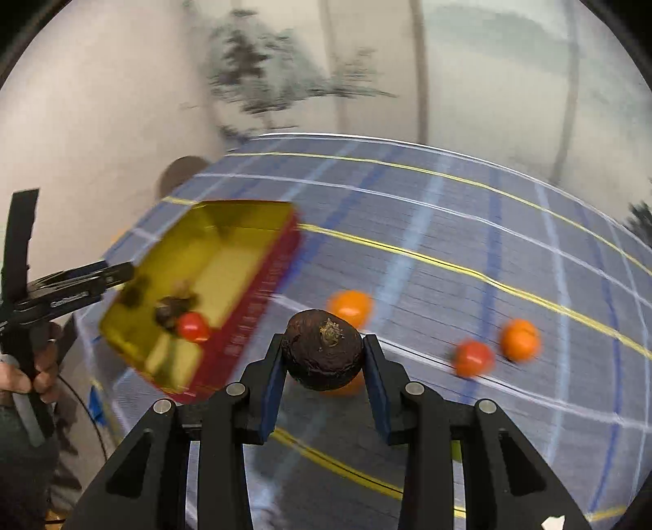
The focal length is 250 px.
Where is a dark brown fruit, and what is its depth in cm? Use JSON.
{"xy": [324, 349], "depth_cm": 10.3}
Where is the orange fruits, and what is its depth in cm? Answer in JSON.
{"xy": [519, 340], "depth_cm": 15.5}
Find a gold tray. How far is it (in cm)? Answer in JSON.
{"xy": [228, 261], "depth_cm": 30.2}
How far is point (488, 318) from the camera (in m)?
0.199
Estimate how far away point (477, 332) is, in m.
0.193
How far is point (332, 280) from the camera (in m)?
0.259
